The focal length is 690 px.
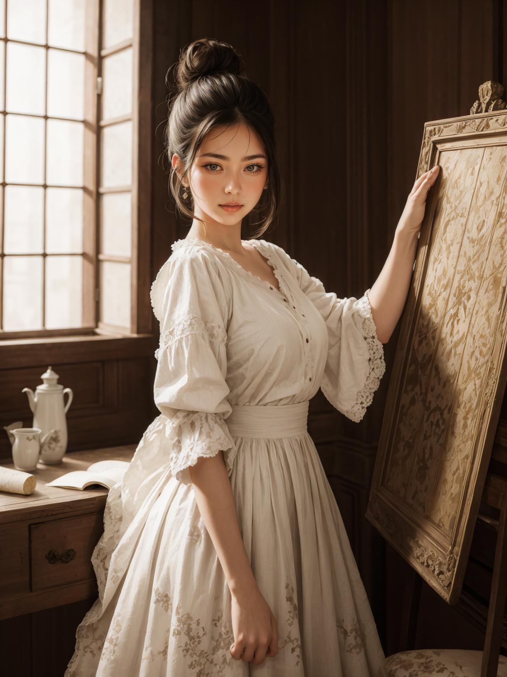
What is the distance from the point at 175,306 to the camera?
167 cm

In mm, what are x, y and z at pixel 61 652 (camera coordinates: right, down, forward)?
(-745, 1213, 2674)

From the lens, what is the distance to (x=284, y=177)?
2.90 meters

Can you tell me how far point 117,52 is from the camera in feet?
9.04

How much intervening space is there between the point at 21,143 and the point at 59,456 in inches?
48.3

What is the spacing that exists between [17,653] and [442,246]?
84.5 inches

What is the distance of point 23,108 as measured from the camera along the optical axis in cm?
270

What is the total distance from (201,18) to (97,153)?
26.8 inches

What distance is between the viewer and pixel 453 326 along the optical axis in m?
1.69

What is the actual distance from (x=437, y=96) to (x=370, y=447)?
1.40m

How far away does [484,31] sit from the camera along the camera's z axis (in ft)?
7.46

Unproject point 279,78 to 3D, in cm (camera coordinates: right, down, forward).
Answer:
(11, -108, 287)

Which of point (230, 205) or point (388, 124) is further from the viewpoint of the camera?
point (388, 124)

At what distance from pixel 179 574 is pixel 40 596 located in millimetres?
671

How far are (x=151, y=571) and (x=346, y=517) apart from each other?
1.46 meters

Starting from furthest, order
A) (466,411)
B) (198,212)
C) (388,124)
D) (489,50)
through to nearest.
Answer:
(388,124) > (489,50) > (198,212) > (466,411)

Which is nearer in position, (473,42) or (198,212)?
(198,212)

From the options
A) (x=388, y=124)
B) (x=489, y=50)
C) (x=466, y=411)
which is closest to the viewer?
(x=466, y=411)

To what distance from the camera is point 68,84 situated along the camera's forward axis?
9.21 ft

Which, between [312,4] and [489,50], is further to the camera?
[312,4]

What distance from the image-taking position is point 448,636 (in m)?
2.54

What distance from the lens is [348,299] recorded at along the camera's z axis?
2053mm

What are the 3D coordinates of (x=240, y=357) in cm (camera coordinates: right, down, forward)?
(-3, 5, 170)
